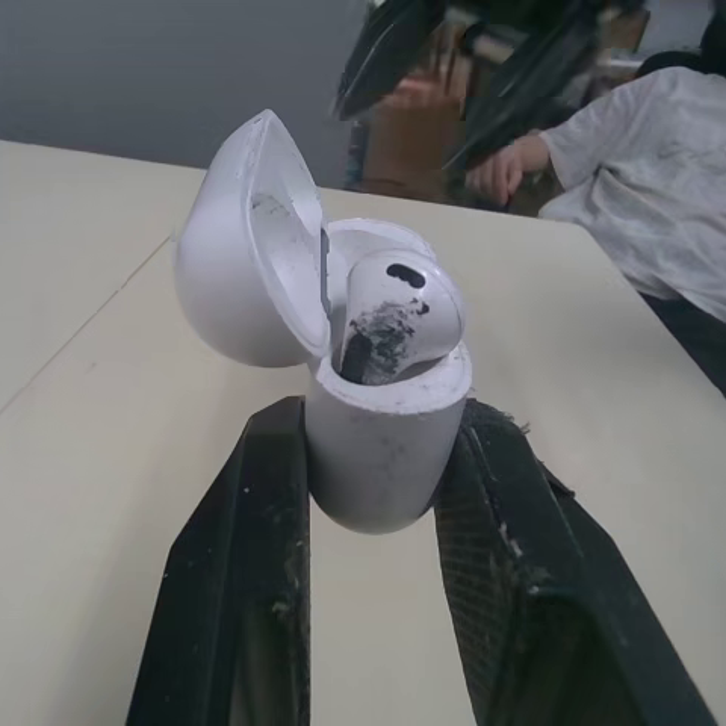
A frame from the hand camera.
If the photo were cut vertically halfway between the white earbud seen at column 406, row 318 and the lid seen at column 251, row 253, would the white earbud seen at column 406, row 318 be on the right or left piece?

right

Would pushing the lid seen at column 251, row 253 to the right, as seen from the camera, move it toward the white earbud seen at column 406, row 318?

yes

